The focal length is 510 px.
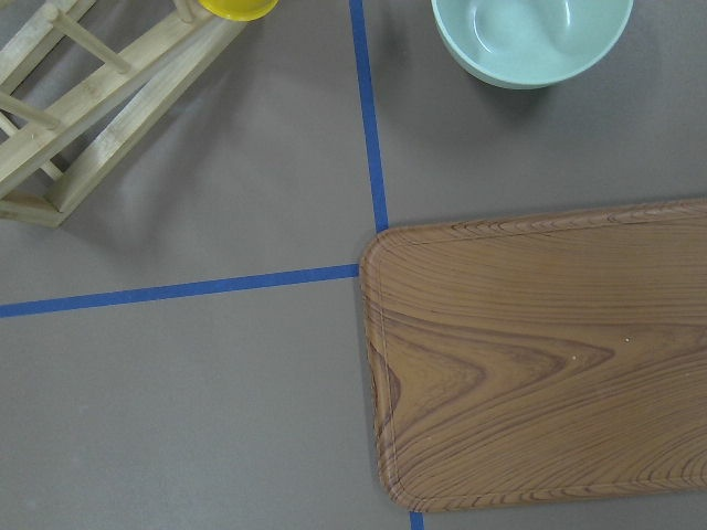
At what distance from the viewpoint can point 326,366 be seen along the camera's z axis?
40.3 centimetres

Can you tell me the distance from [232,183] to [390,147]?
12.8 centimetres

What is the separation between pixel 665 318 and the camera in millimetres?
383

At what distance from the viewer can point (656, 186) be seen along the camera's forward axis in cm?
39.2

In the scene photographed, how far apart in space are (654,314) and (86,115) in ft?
1.388

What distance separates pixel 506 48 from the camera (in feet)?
1.286

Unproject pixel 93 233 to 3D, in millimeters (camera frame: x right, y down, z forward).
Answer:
(-208, -28, 411)

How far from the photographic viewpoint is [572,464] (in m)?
0.386

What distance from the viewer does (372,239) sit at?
395 millimetres

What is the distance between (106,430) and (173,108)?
262mm

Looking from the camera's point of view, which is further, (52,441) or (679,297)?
(52,441)

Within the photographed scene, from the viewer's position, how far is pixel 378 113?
403 mm

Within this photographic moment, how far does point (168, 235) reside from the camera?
1.341 ft

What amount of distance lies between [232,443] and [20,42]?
35.5 centimetres

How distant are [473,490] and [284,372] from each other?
0.556 feet

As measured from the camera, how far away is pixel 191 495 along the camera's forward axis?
40.6cm

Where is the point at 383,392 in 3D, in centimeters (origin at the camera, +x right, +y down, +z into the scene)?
(2.3, 9.5, 39.3)

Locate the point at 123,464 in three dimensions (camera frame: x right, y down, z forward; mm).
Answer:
(-184, 157, 409)

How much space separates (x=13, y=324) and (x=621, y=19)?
0.503 meters

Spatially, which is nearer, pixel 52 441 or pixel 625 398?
pixel 625 398
